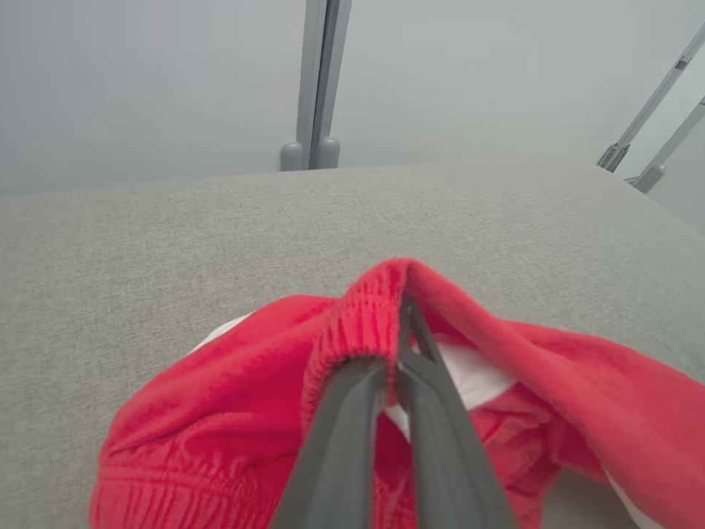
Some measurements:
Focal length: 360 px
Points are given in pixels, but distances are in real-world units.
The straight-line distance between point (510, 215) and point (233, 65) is 42.3 centimetres.
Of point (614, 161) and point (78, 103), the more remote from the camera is point (614, 161).
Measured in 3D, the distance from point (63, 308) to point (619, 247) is 46.0 centimetres.
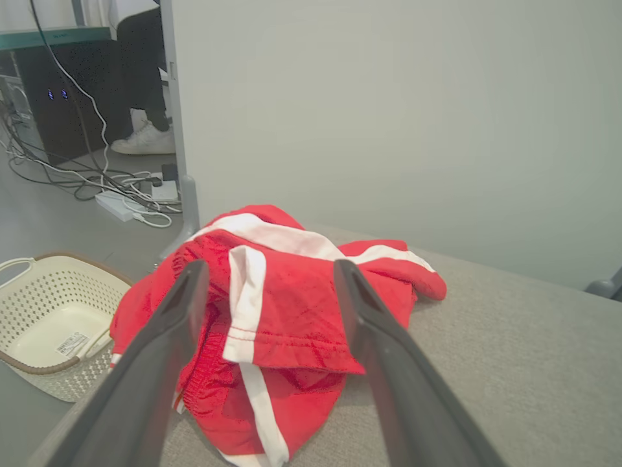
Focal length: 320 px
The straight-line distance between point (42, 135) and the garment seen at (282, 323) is 146.3 centimetres.
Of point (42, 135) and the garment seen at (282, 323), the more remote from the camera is point (42, 135).
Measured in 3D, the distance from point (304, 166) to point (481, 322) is 49.2 centimetres.
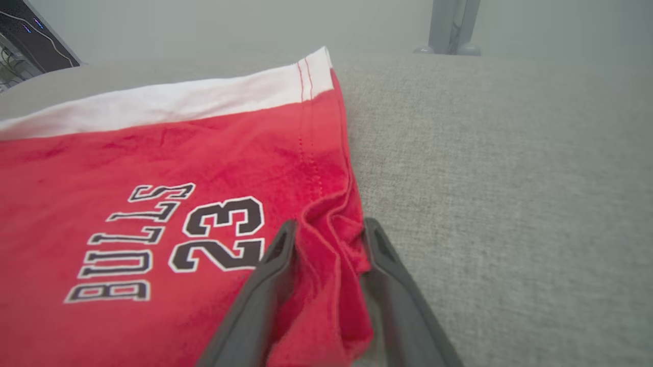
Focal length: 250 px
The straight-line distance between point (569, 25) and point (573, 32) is 1.4 centimetres.
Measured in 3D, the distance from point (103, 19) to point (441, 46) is 83.6 centimetres.
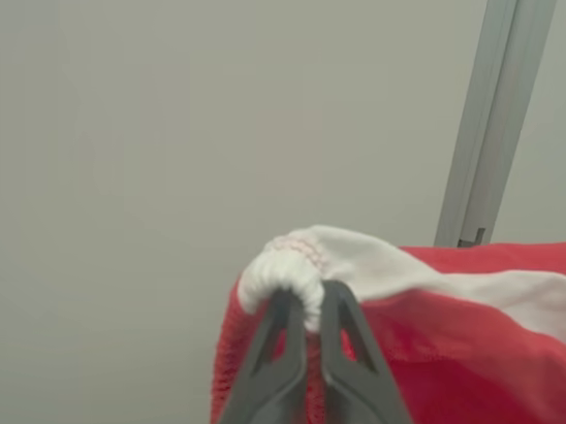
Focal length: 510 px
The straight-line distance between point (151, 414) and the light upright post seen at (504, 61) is 42.4 centimetres.
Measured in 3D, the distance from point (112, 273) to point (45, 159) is 9.5 centimetres.
